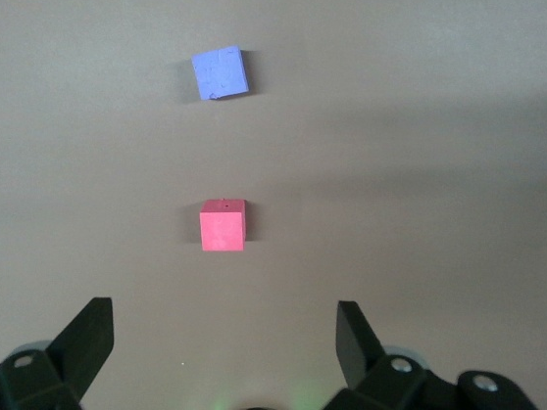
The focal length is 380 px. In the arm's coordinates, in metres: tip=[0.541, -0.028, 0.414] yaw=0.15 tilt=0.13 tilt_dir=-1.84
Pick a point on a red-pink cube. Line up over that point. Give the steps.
Red-pink cube: at (223, 225)
Spot straight below the gripper: (256, 164)
Gap right in the picture ≈ -0.047 m
Gap up in the picture ≈ -0.079 m
Picture right, in the arm's axes = (cos(yaw), sin(yaw)) = (cos(0.15), sin(0.15)) = (0.989, 0.149)
Picture up, in the arm's axes = (-sin(yaw), cos(yaw)) = (-0.149, 0.989)
Move = gap right * picture right + gap up * picture up = -0.047 * (0.989, 0.149) + (-0.079) * (-0.149, 0.989) = (-0.035, -0.085) m
Goal = tip + move = (0.541, -0.028) + (-0.035, -0.085) = (0.506, -0.113) m
Length of the move = sqrt((-0.035)^2 + (-0.085)^2) = 0.092 m
Lined up before moving (within 0.02 m)? 0.092 >= 0.02, so no
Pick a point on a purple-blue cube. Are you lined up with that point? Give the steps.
Purple-blue cube: at (221, 71)
Spot straight below the gripper: (256, 164)
Gap right in the picture ≈ -0.042 m
Gap up in the picture ≈ 0.132 m
Picture right, in the arm's axes = (cos(yaw), sin(yaw)) = (cos(0.15), sin(0.15)) = (0.989, 0.149)
Picture up, in the arm's axes = (-sin(yaw), cos(yaw)) = (-0.149, 0.989)
Move = gap right * picture right + gap up * picture up = -0.042 * (0.989, 0.149) + 0.132 * (-0.149, 0.989) = (-0.061, 0.124) m
Goal = tip + move = (0.541, -0.028) + (-0.061, 0.124) = (0.480, 0.096) m
Length of the move = sqrt((-0.061)^2 + 0.124^2) = 0.138 m
Lined up (within 0.02 m)? 0.138 >= 0.02, so no
